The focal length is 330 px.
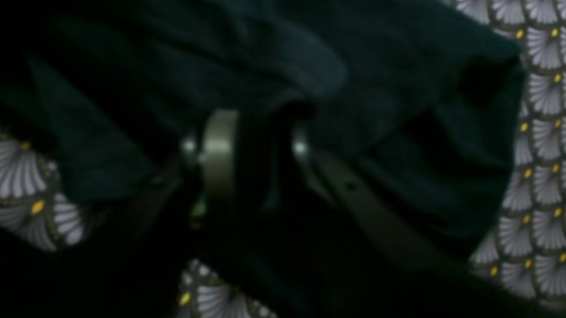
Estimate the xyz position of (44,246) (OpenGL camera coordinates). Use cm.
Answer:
(-10.3, -3.8, -13.4)

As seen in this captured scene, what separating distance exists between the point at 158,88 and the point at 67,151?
1.61 inches

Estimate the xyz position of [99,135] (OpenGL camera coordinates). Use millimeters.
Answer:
(-71, 9, -122)

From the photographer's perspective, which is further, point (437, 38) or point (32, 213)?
point (437, 38)

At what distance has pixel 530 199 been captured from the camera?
8.79 inches

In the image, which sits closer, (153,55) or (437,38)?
(153,55)

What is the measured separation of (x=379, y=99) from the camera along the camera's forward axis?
15.5 cm

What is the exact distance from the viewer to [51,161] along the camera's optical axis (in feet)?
0.442

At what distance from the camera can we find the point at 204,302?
0.157m

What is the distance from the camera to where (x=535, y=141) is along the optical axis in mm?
223

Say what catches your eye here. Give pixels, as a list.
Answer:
- dark T-shirt (231, 33)

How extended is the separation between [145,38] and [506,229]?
0.766ft

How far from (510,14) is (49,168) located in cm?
27.1

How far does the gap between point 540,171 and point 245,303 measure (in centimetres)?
20.4

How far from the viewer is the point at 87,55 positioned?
0.379 feet

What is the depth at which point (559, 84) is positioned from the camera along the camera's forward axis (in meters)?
0.229

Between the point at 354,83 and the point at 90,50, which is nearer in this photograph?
the point at 90,50

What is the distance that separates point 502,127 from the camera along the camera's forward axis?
0.173 meters
